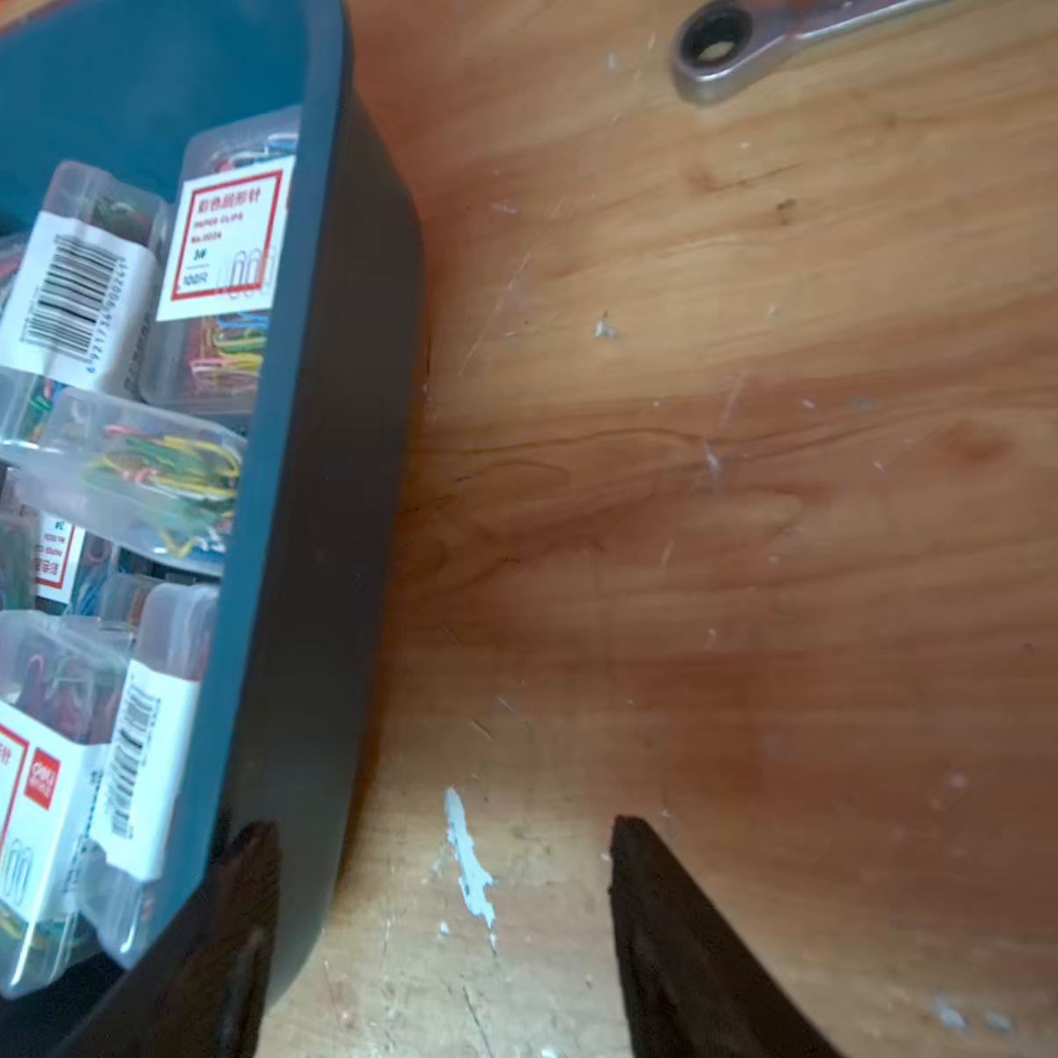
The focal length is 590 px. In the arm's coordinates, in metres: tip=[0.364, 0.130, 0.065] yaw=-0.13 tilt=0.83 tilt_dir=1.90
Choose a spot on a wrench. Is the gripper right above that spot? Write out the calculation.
Wrench: pixel (738, 38)
Going straight down, the gripper lands at: (544, 803)
Gap right in the image ≈ 0.060 m
Gap up in the image ≈ 0.170 m
Image right, in the arm's axes = (cos(yaw), sin(yaw)) = (cos(-0.13), sin(-0.13)) = (0.992, -0.130)
Image up, in the arm's axes = (-sin(yaw), cos(yaw)) = (0.130, 0.992)
Move = gap right × image right + gap up × image up = 0.060 × (0.992, -0.130) + 0.170 × (0.130, 0.992) = (0.082, 0.161) m
Target = tip + move = (0.364, 0.130) + (0.082, 0.161) = (0.446, 0.291) m
Distance to move = √(0.082² + 0.161²) = 0.181 m
Lined up (within 0.02 m)? 0.181 ≥ 0.02, so no
